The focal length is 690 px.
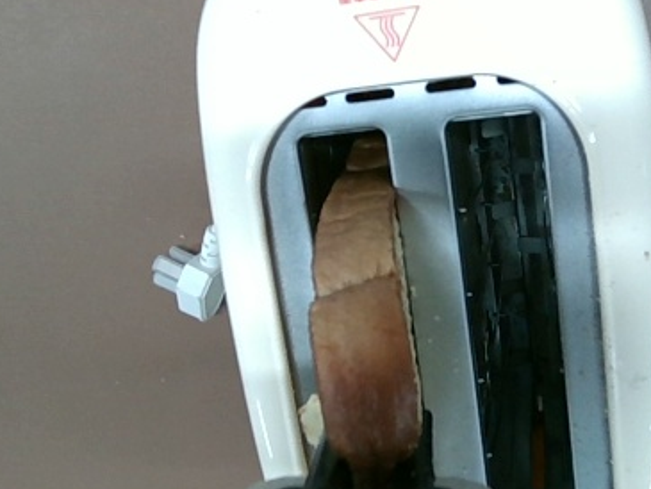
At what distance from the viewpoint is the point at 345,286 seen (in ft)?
0.49

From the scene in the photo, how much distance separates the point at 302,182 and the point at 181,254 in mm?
203

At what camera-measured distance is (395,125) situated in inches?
7.26

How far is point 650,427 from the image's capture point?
0.18 m

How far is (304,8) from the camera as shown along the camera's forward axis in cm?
17.7

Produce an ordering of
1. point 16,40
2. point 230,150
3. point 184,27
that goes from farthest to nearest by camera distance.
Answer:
point 16,40
point 184,27
point 230,150

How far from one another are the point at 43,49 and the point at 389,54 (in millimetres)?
276

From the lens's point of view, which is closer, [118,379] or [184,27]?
[184,27]

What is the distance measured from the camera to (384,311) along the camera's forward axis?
0.14m

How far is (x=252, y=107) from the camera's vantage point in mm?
189

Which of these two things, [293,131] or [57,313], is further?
[57,313]

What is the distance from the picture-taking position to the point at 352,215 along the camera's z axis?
173 mm

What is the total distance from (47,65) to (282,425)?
0.27 meters

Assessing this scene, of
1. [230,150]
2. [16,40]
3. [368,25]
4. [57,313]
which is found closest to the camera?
[368,25]

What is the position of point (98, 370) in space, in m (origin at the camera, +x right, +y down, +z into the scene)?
(-0.131, 0.073, 0.435)

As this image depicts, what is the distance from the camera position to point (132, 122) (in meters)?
0.38

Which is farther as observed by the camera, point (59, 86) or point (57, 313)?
point (57, 313)

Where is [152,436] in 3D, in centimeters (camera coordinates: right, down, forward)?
(-10.1, 11.3, 43.7)

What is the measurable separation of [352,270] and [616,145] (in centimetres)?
7.5

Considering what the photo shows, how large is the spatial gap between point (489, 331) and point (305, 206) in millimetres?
68

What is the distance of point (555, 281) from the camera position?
7.31 inches

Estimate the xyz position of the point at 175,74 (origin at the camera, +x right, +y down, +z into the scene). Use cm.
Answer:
(-7.8, -9.0, 36.9)

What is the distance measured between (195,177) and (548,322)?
0.771ft
